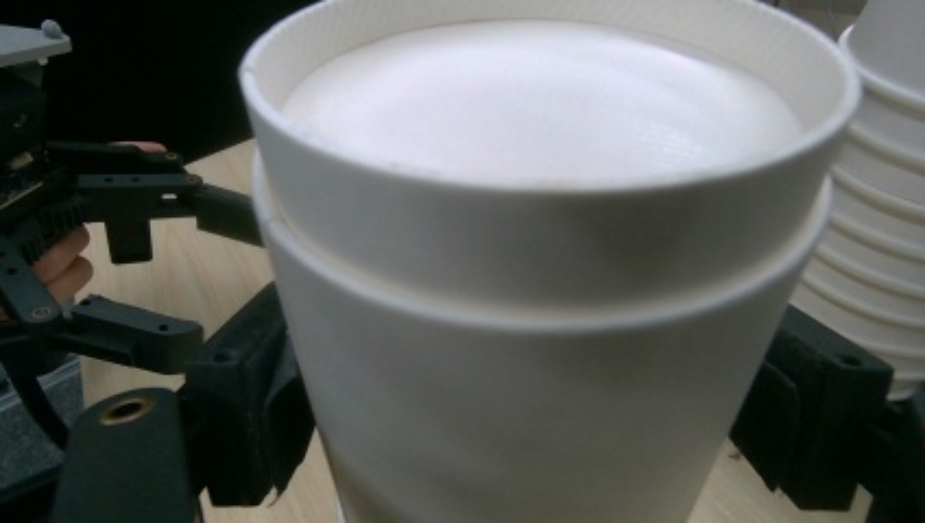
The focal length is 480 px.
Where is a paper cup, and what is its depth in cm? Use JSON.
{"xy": [550, 249], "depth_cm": 3.8}
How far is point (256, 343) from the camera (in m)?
0.069
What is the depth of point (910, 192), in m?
0.137
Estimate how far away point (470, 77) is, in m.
0.069
